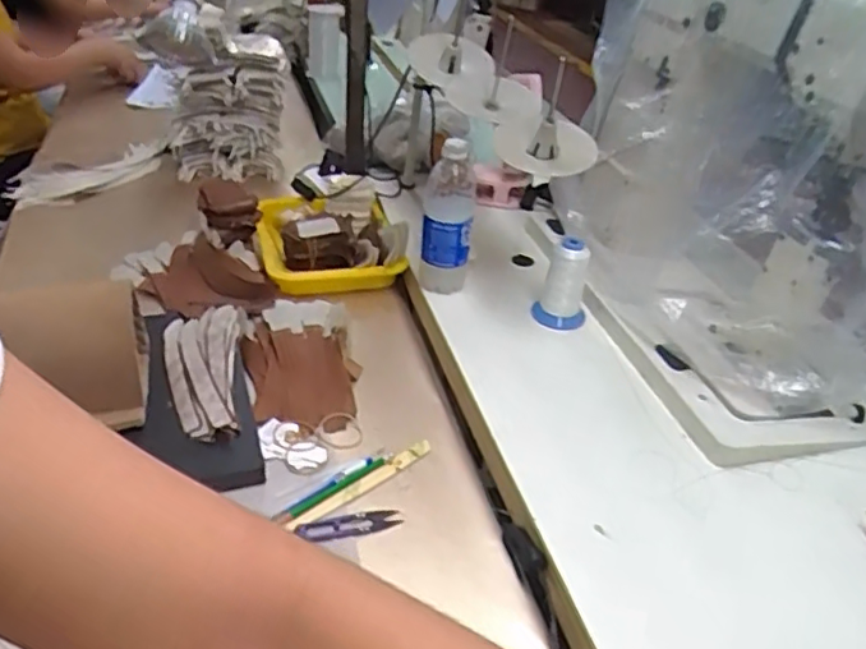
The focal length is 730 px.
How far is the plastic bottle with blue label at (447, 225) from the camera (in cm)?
97.5
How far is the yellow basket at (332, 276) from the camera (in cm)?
109.9
